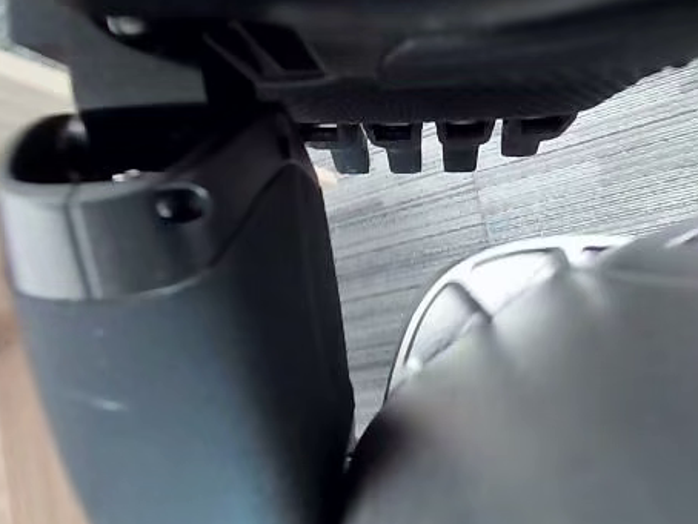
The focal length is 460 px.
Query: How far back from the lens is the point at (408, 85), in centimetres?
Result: 5.9cm
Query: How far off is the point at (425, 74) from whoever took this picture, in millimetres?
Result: 55mm
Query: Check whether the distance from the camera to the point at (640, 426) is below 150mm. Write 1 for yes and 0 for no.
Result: 1
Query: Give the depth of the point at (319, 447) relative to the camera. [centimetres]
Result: 6.6cm
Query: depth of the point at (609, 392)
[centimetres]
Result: 6.9cm
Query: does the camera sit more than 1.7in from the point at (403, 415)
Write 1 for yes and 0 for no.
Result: 1
